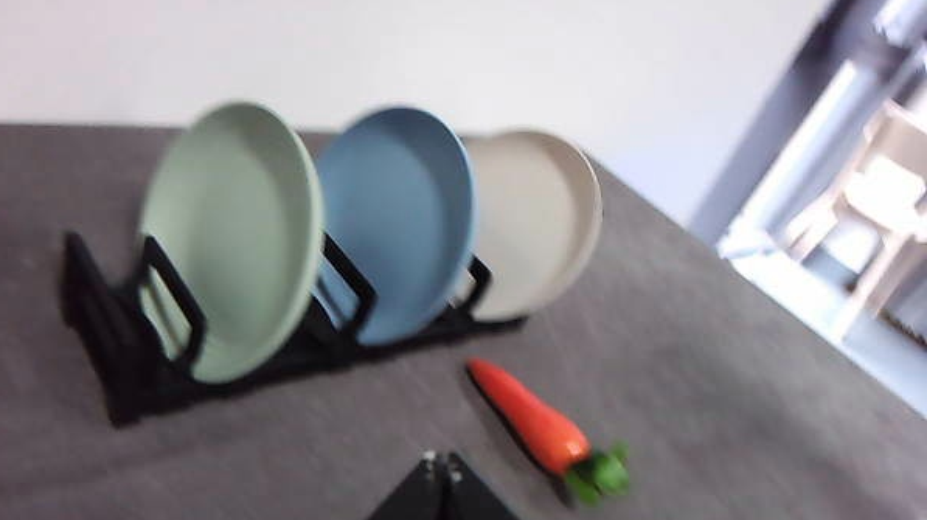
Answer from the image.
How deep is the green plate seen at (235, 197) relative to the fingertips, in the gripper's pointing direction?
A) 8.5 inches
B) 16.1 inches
B
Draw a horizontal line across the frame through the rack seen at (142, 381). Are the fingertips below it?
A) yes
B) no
A
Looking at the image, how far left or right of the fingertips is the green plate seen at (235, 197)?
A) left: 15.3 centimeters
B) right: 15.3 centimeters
A
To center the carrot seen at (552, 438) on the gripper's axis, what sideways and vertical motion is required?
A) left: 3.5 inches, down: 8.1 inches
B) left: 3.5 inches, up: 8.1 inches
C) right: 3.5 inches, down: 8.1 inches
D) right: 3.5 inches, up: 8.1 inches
C
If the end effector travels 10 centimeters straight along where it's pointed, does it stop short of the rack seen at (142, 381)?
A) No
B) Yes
B
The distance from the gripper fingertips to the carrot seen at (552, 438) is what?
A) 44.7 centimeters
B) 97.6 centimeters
A
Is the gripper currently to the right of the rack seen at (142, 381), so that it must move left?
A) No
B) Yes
B
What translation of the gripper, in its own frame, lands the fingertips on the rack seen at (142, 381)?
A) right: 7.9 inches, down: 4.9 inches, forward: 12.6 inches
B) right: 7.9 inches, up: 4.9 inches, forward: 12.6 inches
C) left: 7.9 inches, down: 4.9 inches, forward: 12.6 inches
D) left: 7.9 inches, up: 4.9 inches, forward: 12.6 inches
C
